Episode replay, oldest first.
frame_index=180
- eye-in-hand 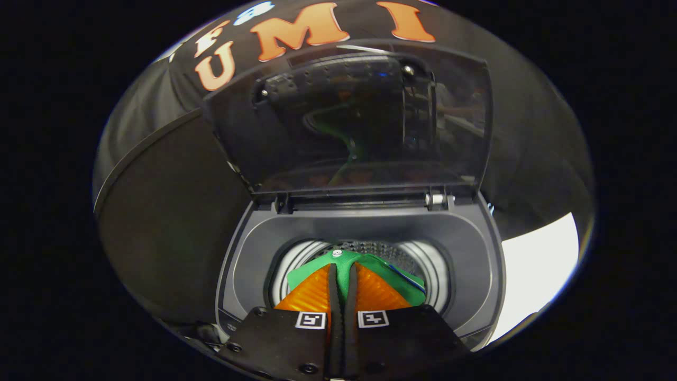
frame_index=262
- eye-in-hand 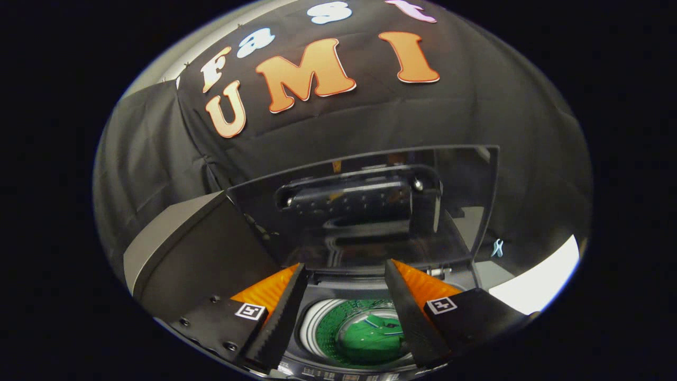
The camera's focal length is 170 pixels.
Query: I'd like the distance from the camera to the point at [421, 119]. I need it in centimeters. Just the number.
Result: 52.3
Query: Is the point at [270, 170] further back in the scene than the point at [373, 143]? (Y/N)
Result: Y
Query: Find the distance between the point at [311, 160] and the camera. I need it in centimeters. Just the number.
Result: 74.4
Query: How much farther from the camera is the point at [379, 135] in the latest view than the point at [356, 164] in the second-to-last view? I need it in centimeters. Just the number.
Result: 36.4
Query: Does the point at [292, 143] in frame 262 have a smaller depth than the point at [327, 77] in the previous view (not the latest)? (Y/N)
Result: N
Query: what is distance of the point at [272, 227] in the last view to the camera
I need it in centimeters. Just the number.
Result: 27.2
